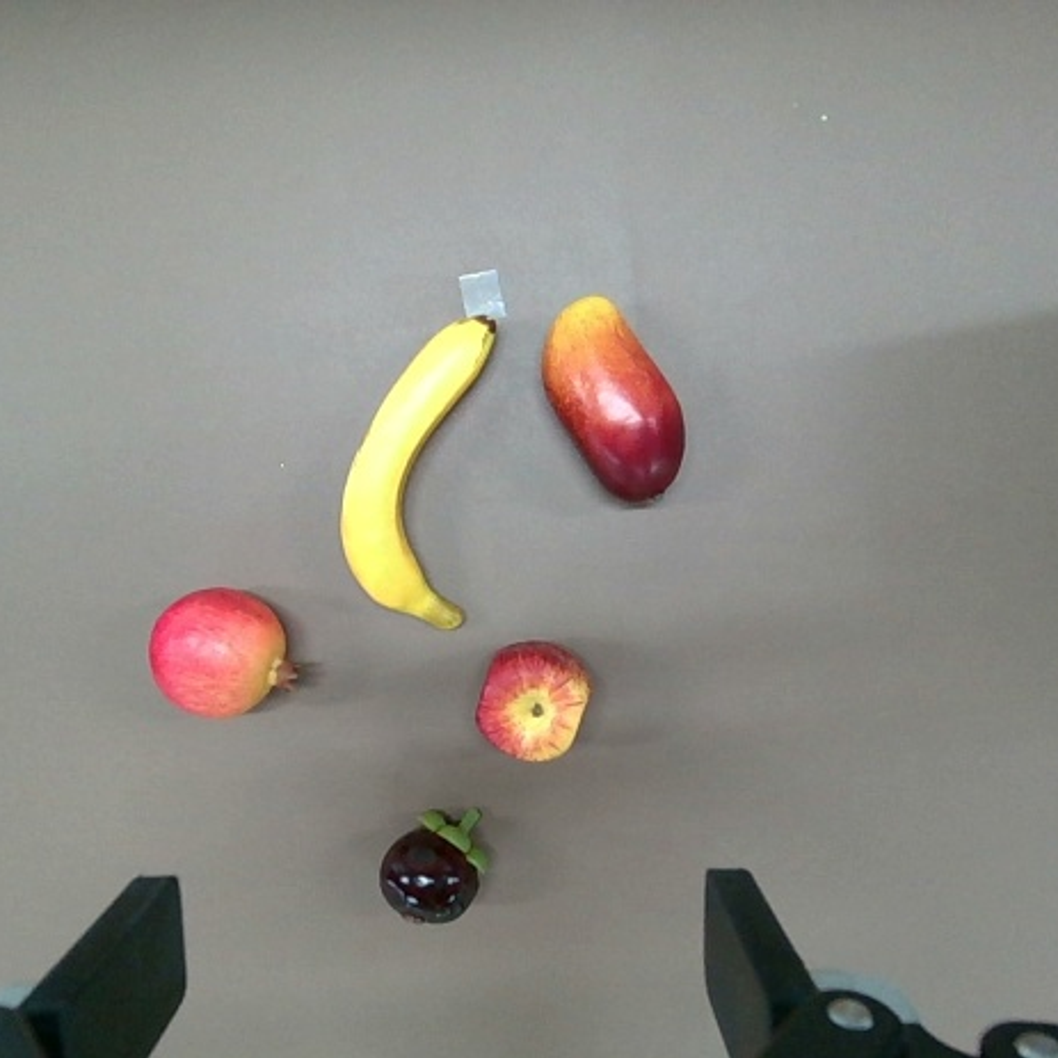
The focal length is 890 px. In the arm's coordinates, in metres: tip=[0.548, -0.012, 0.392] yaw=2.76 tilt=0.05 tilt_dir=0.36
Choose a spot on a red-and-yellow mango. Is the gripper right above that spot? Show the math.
Red-and-yellow mango: at (613, 401)
Going straight down, the gripper lands at: (515, 578)
Error right in the image ≈ 0.059 m
Error up in the image ≈ 0.106 m
Image right, in the arm's axes = (cos(yaw), sin(yaw)) = (cos(2.76), sin(2.76)) = (-0.928, 0.372)
Image up, in the arm's axes = (-sin(yaw), cos(yaw)) = (-0.372, -0.928)
Move = error right × image right + error up × image up = 0.059 × (-0.928, 0.372) + 0.106 × (-0.372, -0.928) = (-0.094, -0.076) m
New position = tip + move = (0.548, -0.012) + (-0.094, -0.076) = (0.454, -0.088) m
Distance to move = √((-0.094)² + (-0.076)²) = 0.121 m
Lined up (within 0.02 m)? 0.121 ≥ 0.02, so no
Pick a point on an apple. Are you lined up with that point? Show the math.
Apple: at (533, 700)
Going straight down, the gripper lands at: (515, 578)
Error right in the image ≈ 0.012 m
Error up in the image ≈ -0.061 m
Image right, in the arm's axes = (cos(yaw), sin(yaw)) = (cos(2.76), sin(2.76)) = (-0.928, 0.372)
Image up, in the arm's axes = (-sin(yaw), cos(yaw)) = (-0.372, -0.928)
Move = error right × image right + error up × image up = 0.012 × (-0.928, 0.372) + (-0.061) × (-0.372, -0.928) = (0.012, 0.061) m
New position = tip + move = (0.548, -0.012) + (0.012, 0.061) = (0.560, 0.049) m
Distance to move = √(0.012² + 0.061²) = 0.062 m
Lined up (within 0.02 m)? 0.062 ≥ 0.02, so no
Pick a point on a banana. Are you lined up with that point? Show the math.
Banana: at (396, 471)
Going straight down, the gripper lands at: (515, 578)
Error right in the image ≈ -0.067 m
Error up in the image ≈ 0.069 m
Image right, in the arm's axes = (cos(yaw), sin(yaw)) = (cos(2.76), sin(2.76)) = (-0.928, 0.372)
Image up, in the arm's axes = (-sin(yaw), cos(yaw)) = (-0.372, -0.928)
Move = error right × image right + error up × image up = -0.067 × (-0.928, 0.372) + 0.069 × (-0.372, -0.928) = (0.037, -0.089) m
New position = tip + move = (0.548, -0.012) + (0.037, -0.089) = (0.585, -0.101) m
Distance to move = √(0.037² + (-0.089)²) = 0.096 m
Lined up (within 0.02 m)? 0.096 ≥ 0.02, so no
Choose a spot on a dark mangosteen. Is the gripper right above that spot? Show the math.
Dark mangosteen: at (430, 869)
Going straight down, the gripper lands at: (515, 578)
Error right in the image ≈ -0.053 m
Error up in the image ≈ -0.170 m
Image right, in the arm's axes = (cos(yaw), sin(yaw)) = (cos(2.76), sin(2.76)) = (-0.928, 0.372)
Image up, in the arm's axes = (-sin(yaw), cos(yaw)) = (-0.372, -0.928)
Move = error right × image right + error up × image up = -0.053 × (-0.928, 0.372) + (-0.170) × (-0.372, -0.928) = (0.112, 0.138) m
New position = tip + move = (0.548, -0.012) + (0.112, 0.138) = (0.660, 0.126) m
Distance to move = √(0.112² + 0.138²) = 0.178 m
Lined up (within 0.02 m)? 0.178 ≥ 0.02, so no
